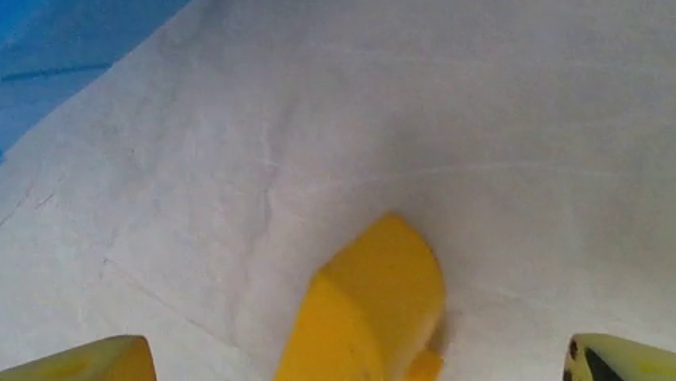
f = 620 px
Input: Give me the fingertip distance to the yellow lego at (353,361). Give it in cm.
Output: The yellow lego at (353,361) is 0.3 cm away.
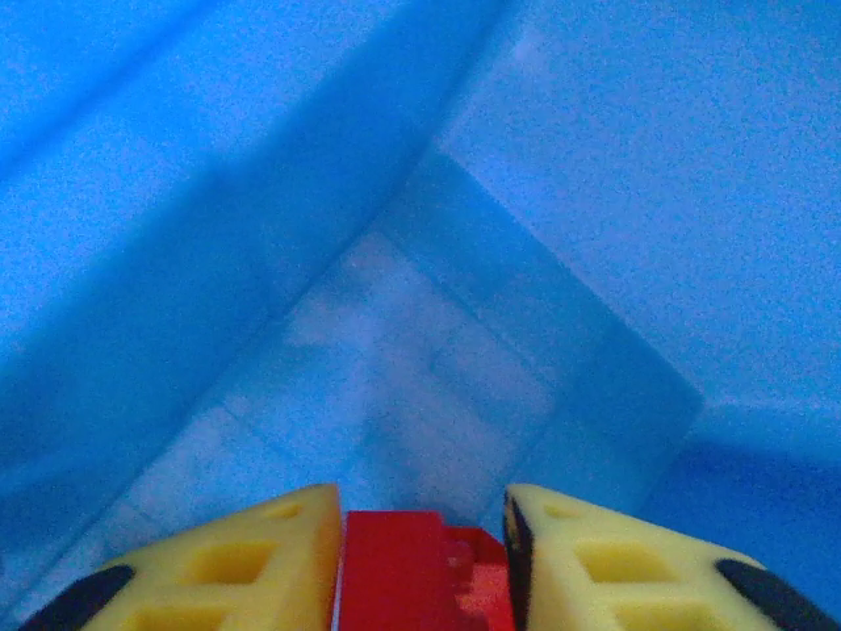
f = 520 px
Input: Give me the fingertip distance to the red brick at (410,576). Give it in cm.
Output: The red brick at (410,576) is 1.6 cm away.
